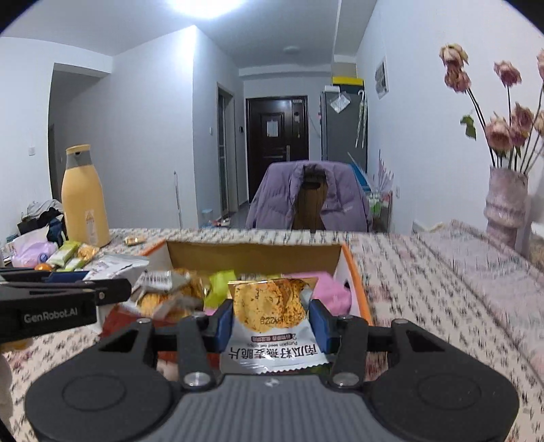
[request] Range to the pink packet at (326, 289)? Answer in inches. Format: JSON
[reply] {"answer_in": 11.5}
[request] How far back from the lens is the pumpkin-seed crisp packet at (269, 306)? Answer in inches. Format: JSON
[reply] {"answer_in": 5.3}
[request] Tell me which of the spot at pixel (182, 122) and the box at (350, 269) sits nearer to the lens. Format: JSON
[reply] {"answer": "box at (350, 269)"}
[request] Seen from the camera, which is farther off, the spot at pixel (284, 118) or the spot at pixel (419, 200)? Format: JSON
[reply] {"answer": "spot at pixel (284, 118)"}
[request] Where along the depth axis is the spot at pixel (341, 223), counting from the camera? Answer in inches. Format: JSON
[reply] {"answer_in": 45.6}
[request] Which object, the spot at pixel (171, 133) or the spot at pixel (458, 340), has more distance to the camera? Format: JSON
[reply] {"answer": "spot at pixel (171, 133)"}
[request] Looking at this photo, what's the depth of the spot at pixel (227, 370)? Answer in inches. Format: JSON
[reply] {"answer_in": 4.2}
[request] Give me the direct distance from the spot at pixel (227, 370) to the spot at pixel (284, 118). Answer in inches. Format: JSON
[reply] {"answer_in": 188.9}
